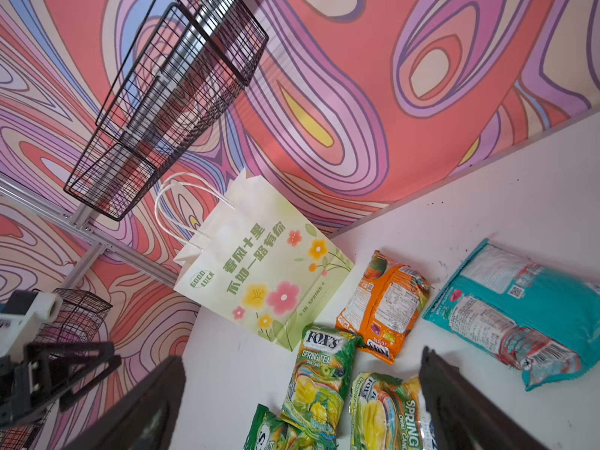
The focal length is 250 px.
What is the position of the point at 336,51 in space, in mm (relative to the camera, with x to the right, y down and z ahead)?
(58, -258, 400)

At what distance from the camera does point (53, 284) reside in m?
0.692

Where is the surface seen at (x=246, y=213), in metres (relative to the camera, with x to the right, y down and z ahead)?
(-0.084, -0.016, 0.394)

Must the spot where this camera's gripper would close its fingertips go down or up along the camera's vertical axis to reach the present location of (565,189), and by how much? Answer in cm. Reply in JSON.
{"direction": "up", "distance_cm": 9.5}

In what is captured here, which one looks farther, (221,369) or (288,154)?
(221,369)

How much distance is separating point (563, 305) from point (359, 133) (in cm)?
36.3

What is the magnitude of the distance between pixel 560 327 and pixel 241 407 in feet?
1.753

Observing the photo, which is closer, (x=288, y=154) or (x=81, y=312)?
(x=288, y=154)

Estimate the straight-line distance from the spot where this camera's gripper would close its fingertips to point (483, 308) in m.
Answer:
0.310

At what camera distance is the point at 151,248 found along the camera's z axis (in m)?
0.844

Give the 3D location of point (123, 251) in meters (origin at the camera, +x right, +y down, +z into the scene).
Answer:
(-0.588, 0.081, 0.833)

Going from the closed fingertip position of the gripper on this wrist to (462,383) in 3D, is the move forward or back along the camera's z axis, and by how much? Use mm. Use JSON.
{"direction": "back", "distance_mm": 21}

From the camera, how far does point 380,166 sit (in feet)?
1.711

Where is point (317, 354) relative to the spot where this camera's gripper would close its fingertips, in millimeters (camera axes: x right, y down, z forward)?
(30, 152, 328)

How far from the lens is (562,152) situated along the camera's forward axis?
372 mm

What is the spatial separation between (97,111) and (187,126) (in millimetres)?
198

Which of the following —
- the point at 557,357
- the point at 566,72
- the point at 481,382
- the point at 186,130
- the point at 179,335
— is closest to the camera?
the point at 557,357

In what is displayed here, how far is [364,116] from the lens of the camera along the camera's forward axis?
46.0 cm

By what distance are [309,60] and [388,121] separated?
171 millimetres

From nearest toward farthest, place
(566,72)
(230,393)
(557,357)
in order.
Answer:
(557,357) < (566,72) < (230,393)

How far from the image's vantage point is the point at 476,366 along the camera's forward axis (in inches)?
12.08

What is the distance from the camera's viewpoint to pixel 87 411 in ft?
2.140

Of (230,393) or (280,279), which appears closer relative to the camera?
(280,279)

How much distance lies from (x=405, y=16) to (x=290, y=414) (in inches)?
23.24

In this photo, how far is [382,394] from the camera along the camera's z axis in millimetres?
318

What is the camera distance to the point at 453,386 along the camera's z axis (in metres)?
0.076

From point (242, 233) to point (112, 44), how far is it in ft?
1.294
